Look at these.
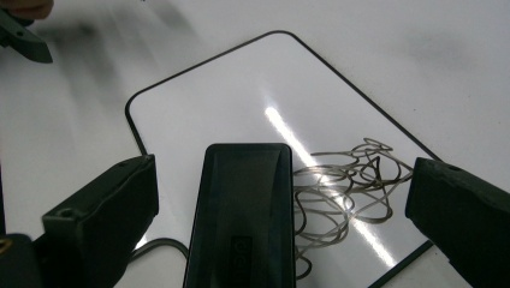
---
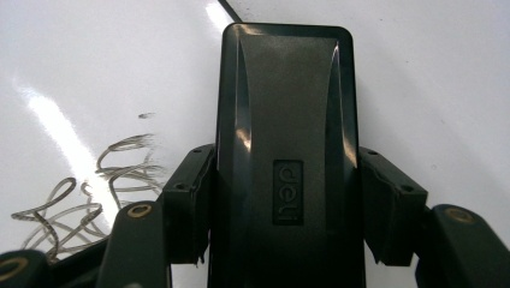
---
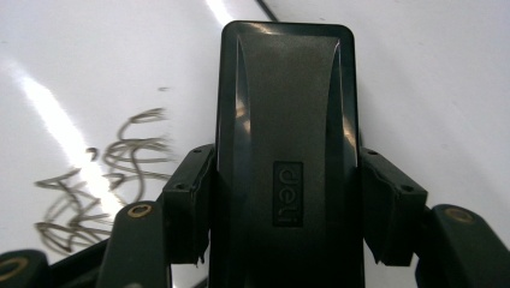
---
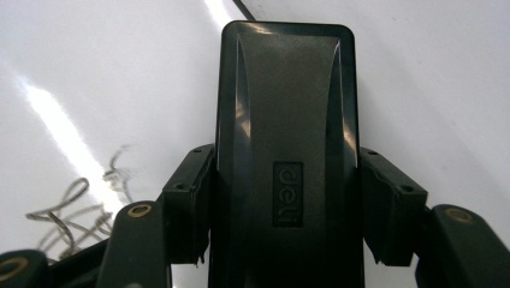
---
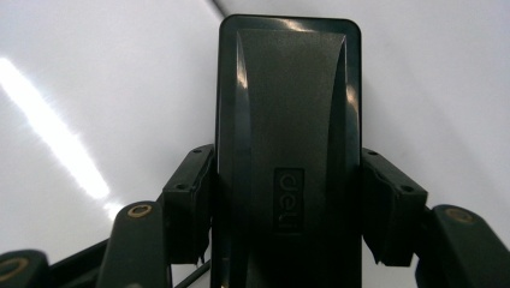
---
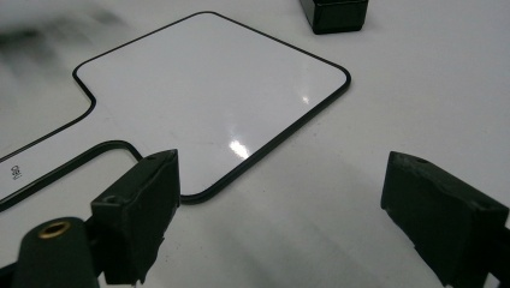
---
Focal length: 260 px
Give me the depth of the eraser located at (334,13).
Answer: 0.239 meters
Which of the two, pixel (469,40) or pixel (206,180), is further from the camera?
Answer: Pixel (469,40)
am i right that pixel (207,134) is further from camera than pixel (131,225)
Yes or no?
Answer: Yes
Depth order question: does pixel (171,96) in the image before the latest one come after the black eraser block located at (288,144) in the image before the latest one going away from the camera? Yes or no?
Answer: Yes
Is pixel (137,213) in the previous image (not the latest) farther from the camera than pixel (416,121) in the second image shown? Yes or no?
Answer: No
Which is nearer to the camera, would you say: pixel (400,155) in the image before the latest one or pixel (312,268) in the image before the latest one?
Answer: Pixel (312,268) in the image before the latest one
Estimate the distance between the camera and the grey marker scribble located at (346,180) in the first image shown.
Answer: 0.163 meters
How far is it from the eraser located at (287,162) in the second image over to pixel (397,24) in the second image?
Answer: 0.121 meters
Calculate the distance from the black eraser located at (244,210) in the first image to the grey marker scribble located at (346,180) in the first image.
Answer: 0.072 meters
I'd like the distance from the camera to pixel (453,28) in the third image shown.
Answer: 0.145 meters
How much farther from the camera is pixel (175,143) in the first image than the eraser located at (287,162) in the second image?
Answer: 0.114 meters
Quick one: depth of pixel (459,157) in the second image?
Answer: 0.130 meters
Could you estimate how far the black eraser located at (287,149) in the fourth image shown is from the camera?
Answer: 0.076 meters
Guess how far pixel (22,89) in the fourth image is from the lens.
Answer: 0.115 meters
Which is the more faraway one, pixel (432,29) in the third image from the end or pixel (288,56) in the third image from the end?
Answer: Pixel (432,29) in the third image from the end
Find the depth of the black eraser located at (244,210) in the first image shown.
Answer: 0.128 meters
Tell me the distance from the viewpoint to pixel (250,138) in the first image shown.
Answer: 0.186 meters
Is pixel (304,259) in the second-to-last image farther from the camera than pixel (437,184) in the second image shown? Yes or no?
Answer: No
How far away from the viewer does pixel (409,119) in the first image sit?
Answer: 0.188 meters
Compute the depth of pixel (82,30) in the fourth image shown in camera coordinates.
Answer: 0.122 meters
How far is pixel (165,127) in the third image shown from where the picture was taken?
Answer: 0.117 meters
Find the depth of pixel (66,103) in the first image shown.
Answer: 0.223 meters
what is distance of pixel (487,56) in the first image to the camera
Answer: 0.215 meters
